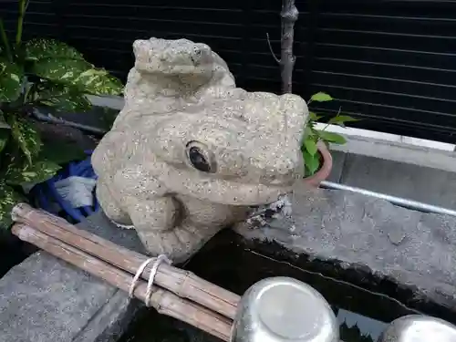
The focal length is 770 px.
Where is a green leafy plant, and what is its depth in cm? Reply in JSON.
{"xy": [320, 134], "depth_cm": 151.8}
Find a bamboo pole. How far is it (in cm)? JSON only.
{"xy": [130, 260], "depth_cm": 110.7}
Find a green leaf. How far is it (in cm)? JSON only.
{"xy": [77, 76], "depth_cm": 151.0}
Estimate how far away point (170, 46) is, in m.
1.097
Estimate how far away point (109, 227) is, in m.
1.248
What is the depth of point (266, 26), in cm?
184.6
